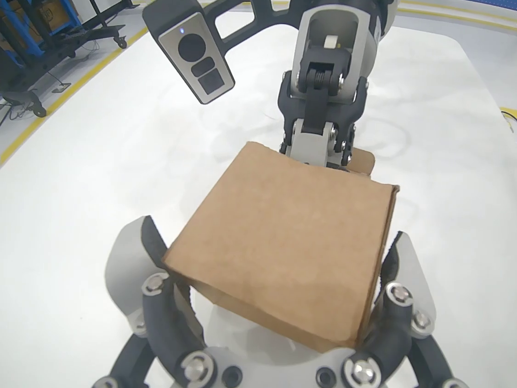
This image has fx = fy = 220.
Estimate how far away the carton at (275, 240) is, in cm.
9.6
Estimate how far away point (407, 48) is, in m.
0.359
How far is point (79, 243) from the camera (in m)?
0.179
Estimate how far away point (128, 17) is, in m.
2.276
